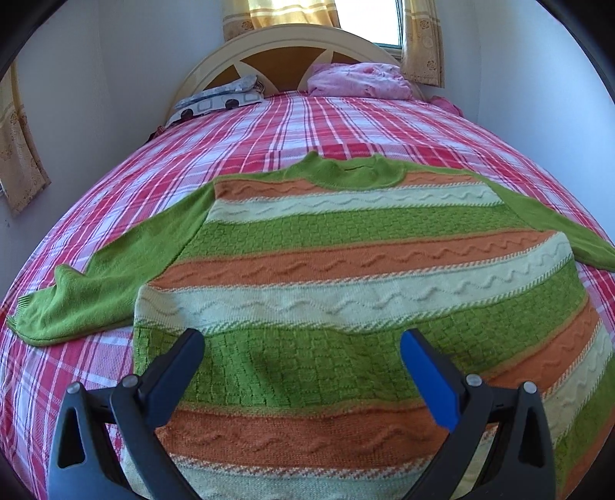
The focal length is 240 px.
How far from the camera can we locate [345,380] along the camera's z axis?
0.104m

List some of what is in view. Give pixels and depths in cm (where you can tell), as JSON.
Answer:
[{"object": "headboard", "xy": [292, 50]}, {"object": "striped sweater", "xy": [346, 269], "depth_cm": 16.5}, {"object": "red-and-white plaid sheet", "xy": [269, 127], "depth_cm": 53.0}, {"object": "patterned pillow", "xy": [219, 98], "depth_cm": 103.9}]

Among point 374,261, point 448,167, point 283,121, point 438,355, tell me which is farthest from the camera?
point 283,121

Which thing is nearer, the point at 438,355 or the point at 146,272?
the point at 438,355

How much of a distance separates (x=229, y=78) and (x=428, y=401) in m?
1.781

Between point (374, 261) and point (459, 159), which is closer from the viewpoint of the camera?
point (374, 261)

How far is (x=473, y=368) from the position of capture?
96 mm

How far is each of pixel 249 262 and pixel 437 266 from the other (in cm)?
14.5

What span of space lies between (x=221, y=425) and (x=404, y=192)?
0.267 m

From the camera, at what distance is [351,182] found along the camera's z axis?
260 millimetres

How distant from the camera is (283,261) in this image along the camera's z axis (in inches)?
6.99

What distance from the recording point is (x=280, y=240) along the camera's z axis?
0.645 ft

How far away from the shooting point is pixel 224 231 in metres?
0.212

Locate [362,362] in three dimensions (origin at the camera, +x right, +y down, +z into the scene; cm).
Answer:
(3.3, 5.3, 11.3)

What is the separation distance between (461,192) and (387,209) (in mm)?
118

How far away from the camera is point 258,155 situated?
0.366 metres

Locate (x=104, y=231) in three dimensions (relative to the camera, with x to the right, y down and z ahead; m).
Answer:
(-0.314, -0.049, 0.277)

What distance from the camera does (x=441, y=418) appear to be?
58mm
